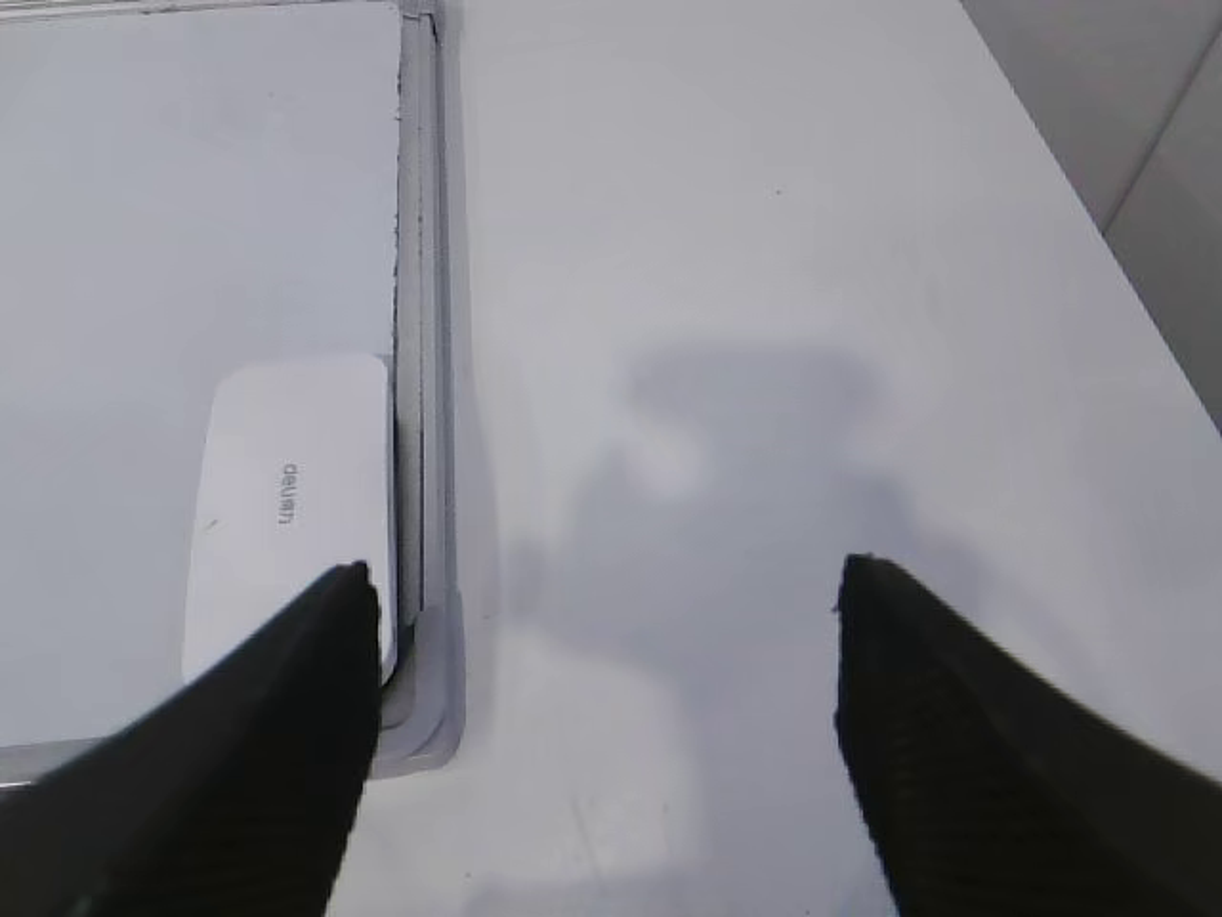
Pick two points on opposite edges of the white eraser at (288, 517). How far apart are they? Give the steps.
True span ≈ 6.3 cm
Opposite edges: (197, 517), (392, 517)
Span in pixels = 392 − 197 = 195 px
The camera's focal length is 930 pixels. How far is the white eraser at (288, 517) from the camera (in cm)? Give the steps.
Distance = focal length × true span ÷ span in pixels = 930 × 6.3 ÷ 195 = 30.0 cm
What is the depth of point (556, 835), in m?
0.289
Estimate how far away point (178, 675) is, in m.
0.312
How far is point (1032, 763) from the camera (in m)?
0.075
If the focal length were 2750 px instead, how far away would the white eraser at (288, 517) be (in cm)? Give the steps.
Distance = focal length × true span ÷ span in pixels = 2750 × 6.3 ÷ 195 = 88.8 cm
